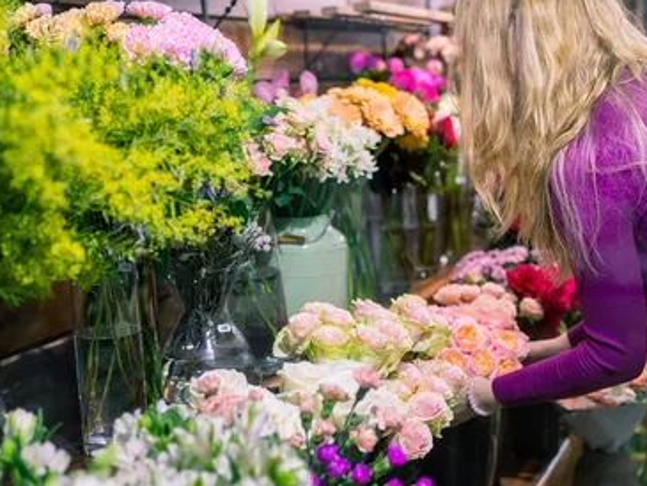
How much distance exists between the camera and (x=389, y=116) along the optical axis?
191 centimetres

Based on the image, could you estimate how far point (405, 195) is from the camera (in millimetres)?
2280

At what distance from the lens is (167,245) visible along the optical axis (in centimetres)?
125

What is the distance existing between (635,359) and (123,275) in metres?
0.67

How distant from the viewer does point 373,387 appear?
1153 mm

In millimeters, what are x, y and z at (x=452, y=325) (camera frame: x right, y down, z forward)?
(197, 125, 1584)

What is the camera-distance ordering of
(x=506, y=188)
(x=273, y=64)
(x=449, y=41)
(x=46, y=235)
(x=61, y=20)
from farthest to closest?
(x=449, y=41)
(x=273, y=64)
(x=506, y=188)
(x=61, y=20)
(x=46, y=235)

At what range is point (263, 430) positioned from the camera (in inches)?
35.0

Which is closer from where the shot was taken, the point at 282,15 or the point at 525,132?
the point at 525,132

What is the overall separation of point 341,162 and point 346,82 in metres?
0.82

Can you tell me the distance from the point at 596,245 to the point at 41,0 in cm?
79

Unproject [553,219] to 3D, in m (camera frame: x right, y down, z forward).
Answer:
(0.30, -0.03, 1.37)

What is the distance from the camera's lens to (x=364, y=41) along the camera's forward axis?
8.29 ft

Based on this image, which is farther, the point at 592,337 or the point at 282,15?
the point at 282,15

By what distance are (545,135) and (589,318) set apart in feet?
0.82

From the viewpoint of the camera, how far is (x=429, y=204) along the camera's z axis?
237 centimetres

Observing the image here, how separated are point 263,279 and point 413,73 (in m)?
0.88

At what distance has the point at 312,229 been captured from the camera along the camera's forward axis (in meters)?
1.70

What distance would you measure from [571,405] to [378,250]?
492 millimetres

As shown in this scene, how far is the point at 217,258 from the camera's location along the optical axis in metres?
1.38

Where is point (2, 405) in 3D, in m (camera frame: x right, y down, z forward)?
(-0.32, 0.16, 1.06)

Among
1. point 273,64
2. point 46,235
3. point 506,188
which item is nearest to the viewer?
point 46,235

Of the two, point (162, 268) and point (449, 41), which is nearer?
point (162, 268)
